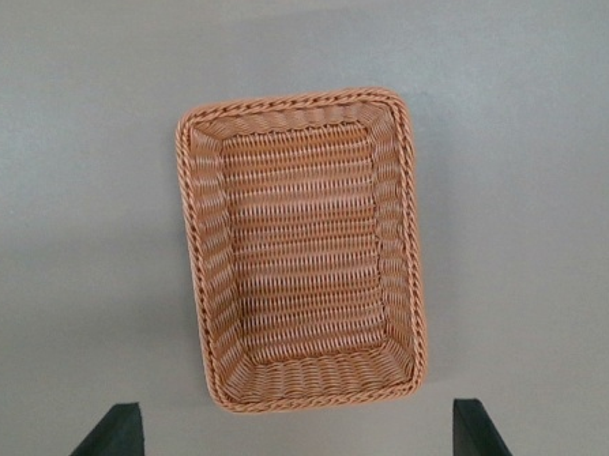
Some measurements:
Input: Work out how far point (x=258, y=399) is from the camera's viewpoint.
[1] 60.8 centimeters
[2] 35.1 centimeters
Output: [1]
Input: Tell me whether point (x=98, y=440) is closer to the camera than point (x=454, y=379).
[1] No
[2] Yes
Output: [2]
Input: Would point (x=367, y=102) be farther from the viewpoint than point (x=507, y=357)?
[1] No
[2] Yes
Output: [1]
